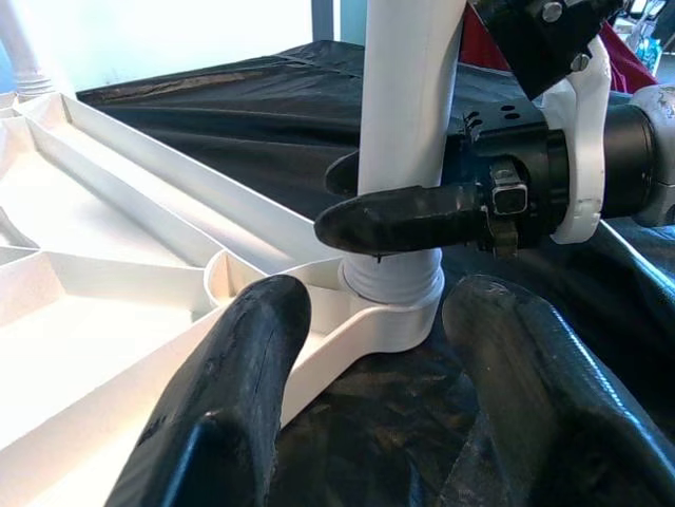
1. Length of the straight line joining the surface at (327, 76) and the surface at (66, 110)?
About 12.9in
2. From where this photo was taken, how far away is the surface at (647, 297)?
About 8.7in
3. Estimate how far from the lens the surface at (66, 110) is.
About 15.8in
